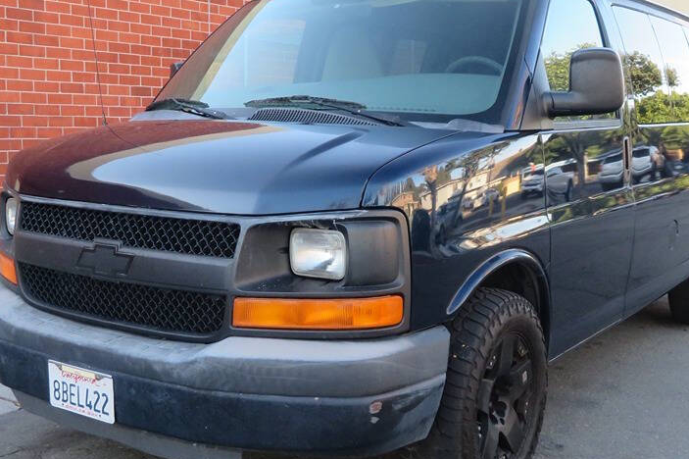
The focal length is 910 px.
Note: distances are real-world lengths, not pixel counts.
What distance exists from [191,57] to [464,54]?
5.50ft

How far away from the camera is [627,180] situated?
4.33 m

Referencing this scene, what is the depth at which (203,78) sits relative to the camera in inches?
170

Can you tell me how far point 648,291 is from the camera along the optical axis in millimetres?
4863

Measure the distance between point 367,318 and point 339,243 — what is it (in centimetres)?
24

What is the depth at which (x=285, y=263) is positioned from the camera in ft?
8.95

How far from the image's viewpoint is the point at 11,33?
939cm

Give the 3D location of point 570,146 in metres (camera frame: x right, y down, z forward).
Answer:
(0.93, -0.34, 3.76)

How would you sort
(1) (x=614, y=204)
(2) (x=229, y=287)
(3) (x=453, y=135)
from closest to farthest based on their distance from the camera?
(2) (x=229, y=287) → (3) (x=453, y=135) → (1) (x=614, y=204)

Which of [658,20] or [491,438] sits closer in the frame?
[491,438]

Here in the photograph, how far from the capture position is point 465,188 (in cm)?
303

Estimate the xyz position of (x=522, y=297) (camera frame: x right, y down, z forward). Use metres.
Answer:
(0.67, 0.25, 3.41)

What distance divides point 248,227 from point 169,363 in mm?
472

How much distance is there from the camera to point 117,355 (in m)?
2.85

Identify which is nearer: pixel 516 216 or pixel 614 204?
pixel 516 216

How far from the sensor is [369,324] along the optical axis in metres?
2.73

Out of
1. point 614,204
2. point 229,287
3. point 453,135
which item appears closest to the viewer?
point 229,287

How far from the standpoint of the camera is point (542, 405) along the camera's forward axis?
11.5 ft

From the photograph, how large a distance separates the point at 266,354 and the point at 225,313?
0.65ft

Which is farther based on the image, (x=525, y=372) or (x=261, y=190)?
(x=525, y=372)

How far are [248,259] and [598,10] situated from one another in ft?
8.29

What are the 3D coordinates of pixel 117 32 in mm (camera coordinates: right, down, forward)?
(-2615, -2261, 10530)

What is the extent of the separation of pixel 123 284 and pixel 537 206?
5.13 ft
